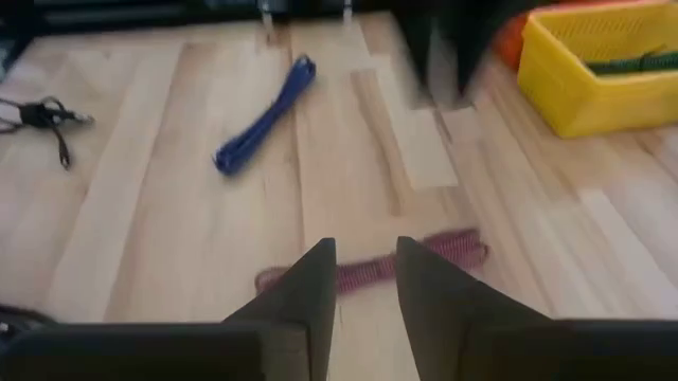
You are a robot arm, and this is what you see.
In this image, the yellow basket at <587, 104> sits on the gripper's right.
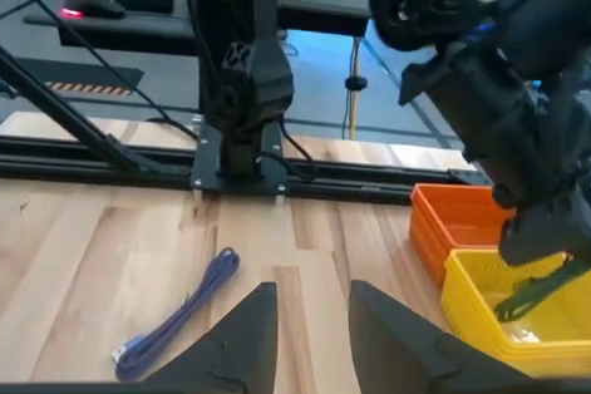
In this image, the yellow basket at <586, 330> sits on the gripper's right.
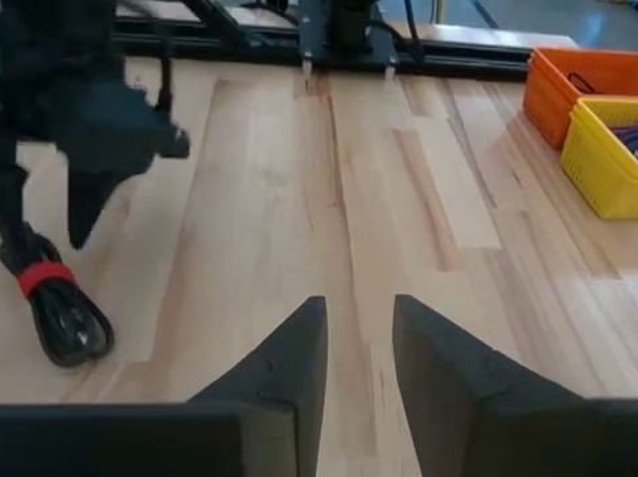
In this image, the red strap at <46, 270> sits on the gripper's left.
